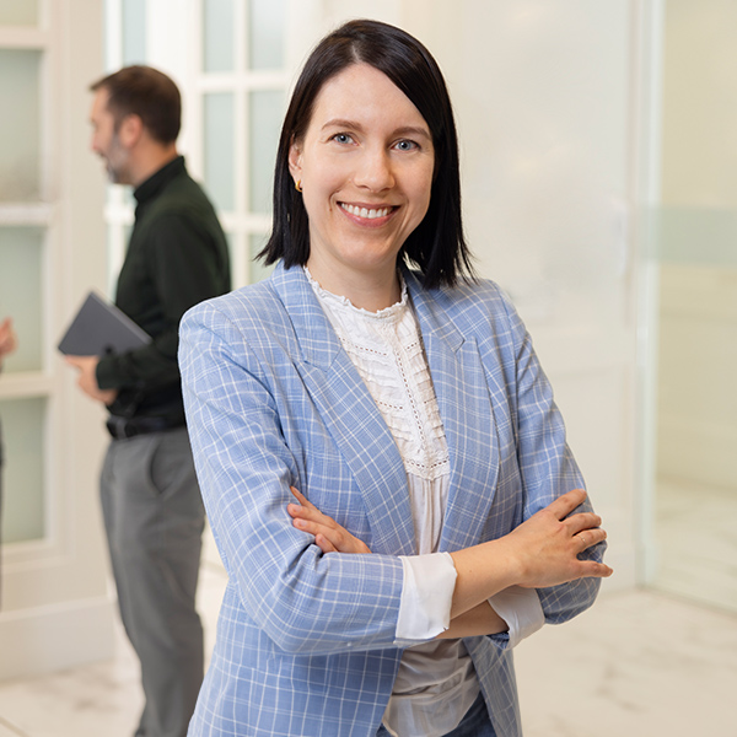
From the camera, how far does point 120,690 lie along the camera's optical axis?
3.07 m

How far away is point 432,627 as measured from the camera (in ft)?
3.65

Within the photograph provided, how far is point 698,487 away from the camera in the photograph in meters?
3.79

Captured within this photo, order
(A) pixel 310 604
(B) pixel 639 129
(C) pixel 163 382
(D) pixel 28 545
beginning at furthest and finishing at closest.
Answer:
(B) pixel 639 129 > (D) pixel 28 545 > (C) pixel 163 382 > (A) pixel 310 604

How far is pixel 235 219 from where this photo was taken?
4.05 metres

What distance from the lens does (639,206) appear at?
151 inches

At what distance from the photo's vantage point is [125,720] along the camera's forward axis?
9.43 feet

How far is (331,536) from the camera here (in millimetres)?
1147

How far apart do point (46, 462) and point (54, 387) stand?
0.24m

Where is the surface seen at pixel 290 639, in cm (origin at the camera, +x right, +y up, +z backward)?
(-8, -29, -111)

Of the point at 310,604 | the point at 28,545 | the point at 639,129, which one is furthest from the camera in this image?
the point at 639,129

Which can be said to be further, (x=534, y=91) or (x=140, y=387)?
(x=534, y=91)

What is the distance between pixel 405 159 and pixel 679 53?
2.77 meters

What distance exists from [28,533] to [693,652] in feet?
7.12

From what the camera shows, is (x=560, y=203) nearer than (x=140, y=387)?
No

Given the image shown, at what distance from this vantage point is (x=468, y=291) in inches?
57.1

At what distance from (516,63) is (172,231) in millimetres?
1589

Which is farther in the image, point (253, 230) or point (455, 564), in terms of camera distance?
point (253, 230)

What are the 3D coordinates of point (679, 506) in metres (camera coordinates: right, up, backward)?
(1.17, -0.52, -3.83)

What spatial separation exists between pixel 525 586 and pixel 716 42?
9.49 ft

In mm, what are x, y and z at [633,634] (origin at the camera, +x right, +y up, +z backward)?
(899, -903, -3471)

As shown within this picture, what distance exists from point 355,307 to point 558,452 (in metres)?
0.33

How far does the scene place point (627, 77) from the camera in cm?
373
